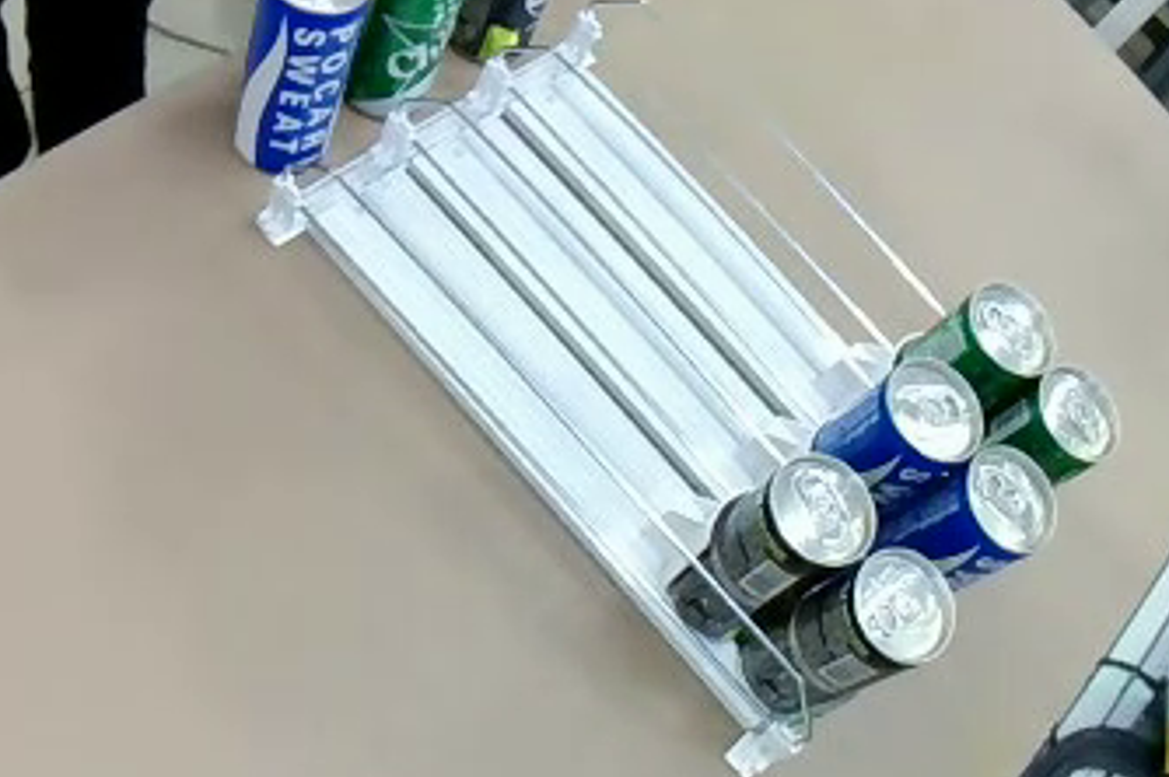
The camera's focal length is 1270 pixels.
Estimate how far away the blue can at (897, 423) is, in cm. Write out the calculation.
Actual size ≈ 5.0 cm
Edge pixels: (871, 392), (944, 477)
Size in pixels = sqrt((944 - 871)^2 + (477 - 392)^2) = 112 px
Depth = focal length * actual size / size in pixels = 1270 * 5.0 / 112 = 56.7 cm
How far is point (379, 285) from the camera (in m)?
0.64
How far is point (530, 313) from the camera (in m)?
0.66
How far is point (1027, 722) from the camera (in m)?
0.68
